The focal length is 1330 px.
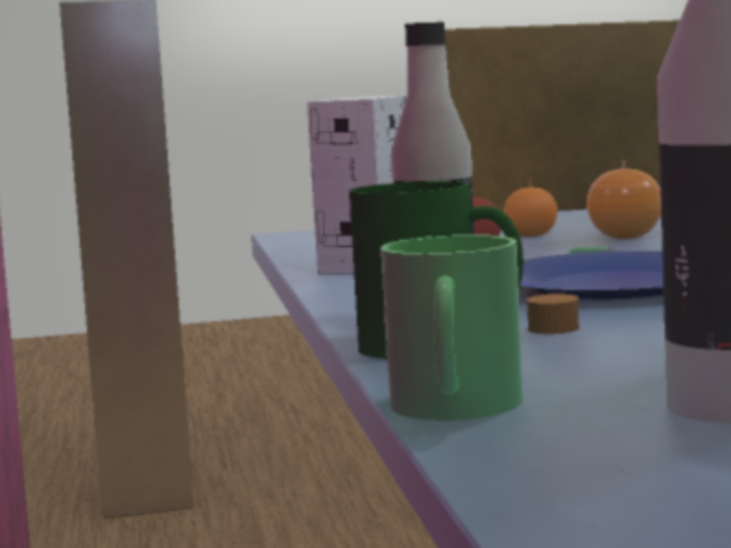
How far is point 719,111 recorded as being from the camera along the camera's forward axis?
68.1 cm

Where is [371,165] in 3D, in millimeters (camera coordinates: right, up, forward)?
(7, 105, 1289)

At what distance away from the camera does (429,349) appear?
0.747 m

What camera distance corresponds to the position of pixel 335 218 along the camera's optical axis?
1312 millimetres

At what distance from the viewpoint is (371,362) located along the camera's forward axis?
91.3 centimetres

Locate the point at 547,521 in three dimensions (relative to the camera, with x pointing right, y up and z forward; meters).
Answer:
(0.079, -0.107, 0.575)

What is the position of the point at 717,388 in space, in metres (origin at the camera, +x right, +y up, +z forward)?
(0.189, -0.062, 0.705)

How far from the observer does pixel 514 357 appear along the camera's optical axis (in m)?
0.763

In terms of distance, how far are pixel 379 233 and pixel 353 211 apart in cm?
3.0

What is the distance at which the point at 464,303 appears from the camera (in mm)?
740

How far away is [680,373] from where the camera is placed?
28.38 inches

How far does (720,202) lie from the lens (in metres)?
0.688

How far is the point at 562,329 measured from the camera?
96.7cm

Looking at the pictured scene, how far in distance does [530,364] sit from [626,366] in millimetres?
64
